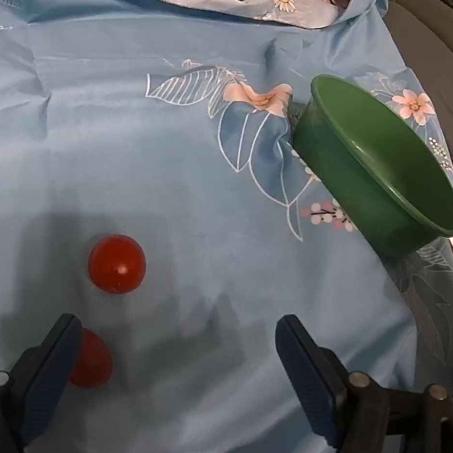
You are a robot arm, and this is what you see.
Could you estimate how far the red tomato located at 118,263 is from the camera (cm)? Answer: 14.8 cm
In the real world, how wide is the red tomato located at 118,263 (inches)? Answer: 1.2 in
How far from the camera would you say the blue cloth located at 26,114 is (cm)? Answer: 18.2 cm
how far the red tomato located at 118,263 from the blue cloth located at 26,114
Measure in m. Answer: 0.136 m
